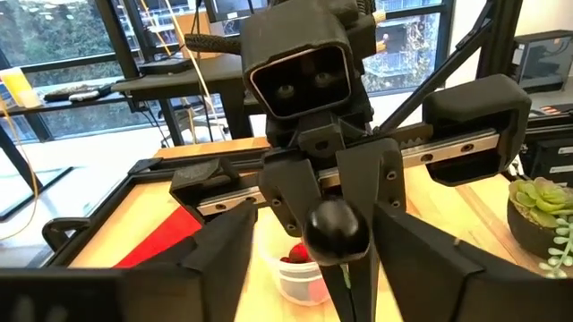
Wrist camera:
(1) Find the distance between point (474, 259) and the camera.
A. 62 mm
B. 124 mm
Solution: A
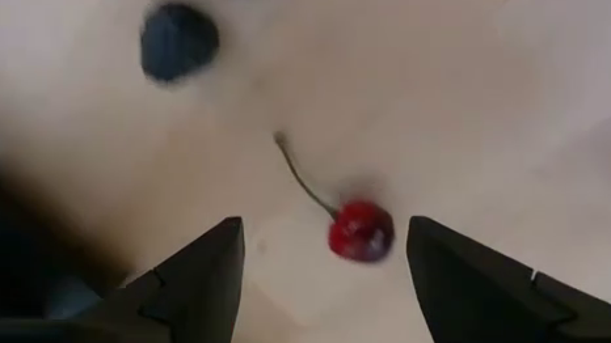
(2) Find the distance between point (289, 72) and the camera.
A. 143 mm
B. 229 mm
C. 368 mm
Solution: A
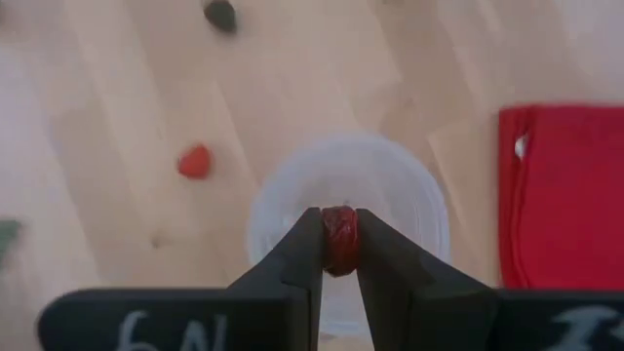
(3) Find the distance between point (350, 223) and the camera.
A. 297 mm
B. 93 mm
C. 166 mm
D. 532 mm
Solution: B
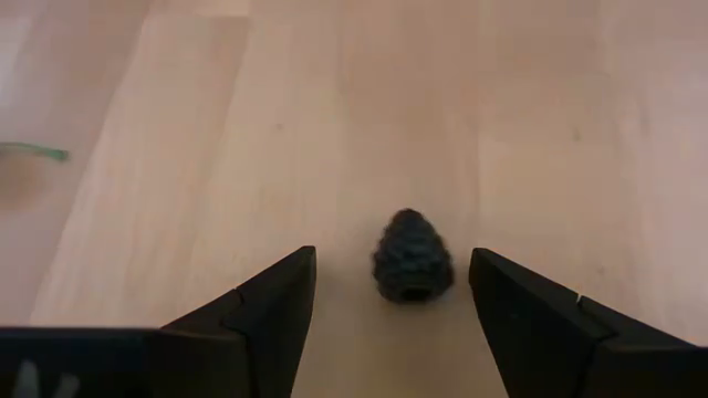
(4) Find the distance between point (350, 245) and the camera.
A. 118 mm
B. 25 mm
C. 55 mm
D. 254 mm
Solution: A
